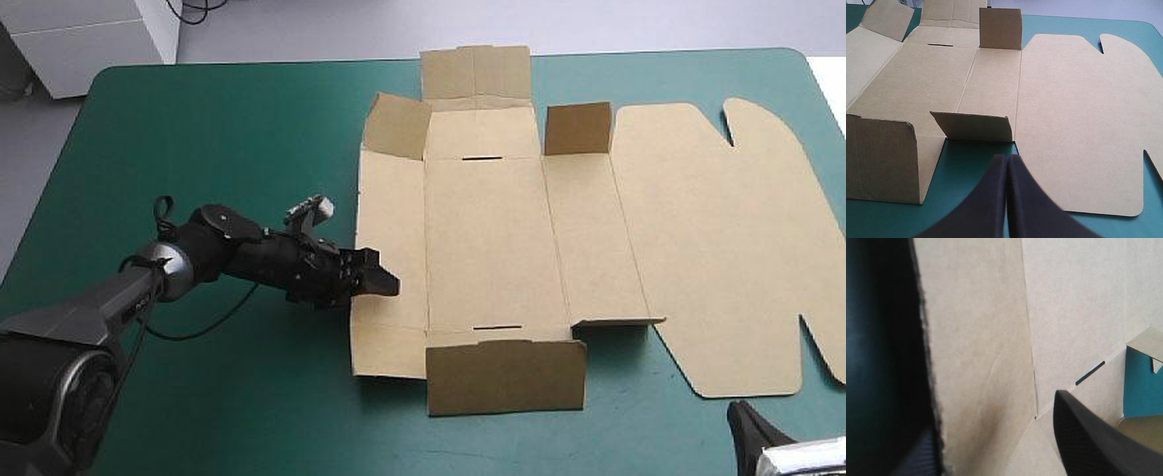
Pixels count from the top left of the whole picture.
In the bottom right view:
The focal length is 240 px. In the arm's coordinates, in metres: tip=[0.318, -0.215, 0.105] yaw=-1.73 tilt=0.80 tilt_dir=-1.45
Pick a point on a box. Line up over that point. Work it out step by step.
Box: pixel (984, 336)
Going straight down, the gripper lands at: (998, 406)
Error right in the picture ≈ -0.010 m
Error up in the picture ≈ 0.037 m
Picture right, in the arm's axes = (cos(yaw), sin(yaw)) = (cos(-1.73), sin(-1.73)) = (-0.159, -0.987)
Picture up, in the arm's axes = (-sin(yaw), cos(yaw)) = (0.987, -0.159)
Move = error right × picture right + error up × picture up = -0.010 × (-0.159, -0.987) + 0.037 × (0.987, -0.159) = (0.038, 0.004) m
New position = tip + move = (0.318, -0.215) + (0.038, 0.004) = (0.356, -0.211) m
Distance to move = √(0.038² + 0.004²) = 0.038 m
Lined up to begin with (within 0.02 m)? 0.038 ≥ 0.02, so no
